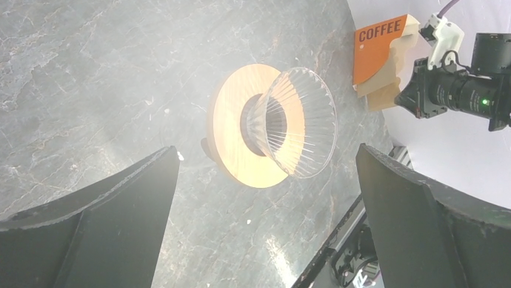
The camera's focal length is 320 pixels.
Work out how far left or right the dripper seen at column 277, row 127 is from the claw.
Probably 9 millimetres right.
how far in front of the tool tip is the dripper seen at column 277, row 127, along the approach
Approximately 115 millimetres.
